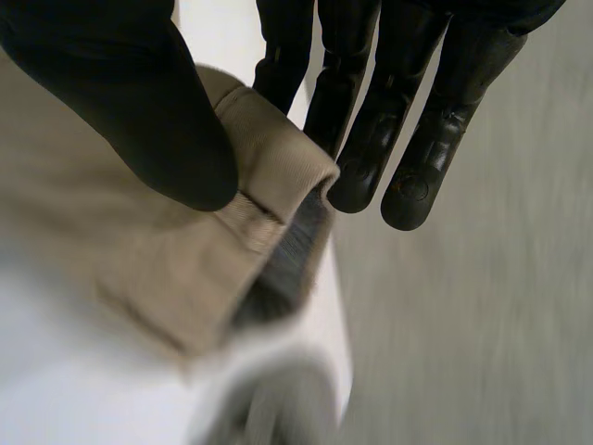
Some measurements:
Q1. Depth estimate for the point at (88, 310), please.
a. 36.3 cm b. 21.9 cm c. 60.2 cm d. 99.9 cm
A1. b

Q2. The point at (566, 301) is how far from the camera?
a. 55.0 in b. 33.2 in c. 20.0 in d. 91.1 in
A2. c

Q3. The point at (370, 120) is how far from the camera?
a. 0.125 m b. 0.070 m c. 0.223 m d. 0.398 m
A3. a

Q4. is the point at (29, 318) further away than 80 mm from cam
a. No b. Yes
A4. b

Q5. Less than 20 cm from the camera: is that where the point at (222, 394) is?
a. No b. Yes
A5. a

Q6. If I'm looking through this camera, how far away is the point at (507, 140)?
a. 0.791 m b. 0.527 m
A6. b

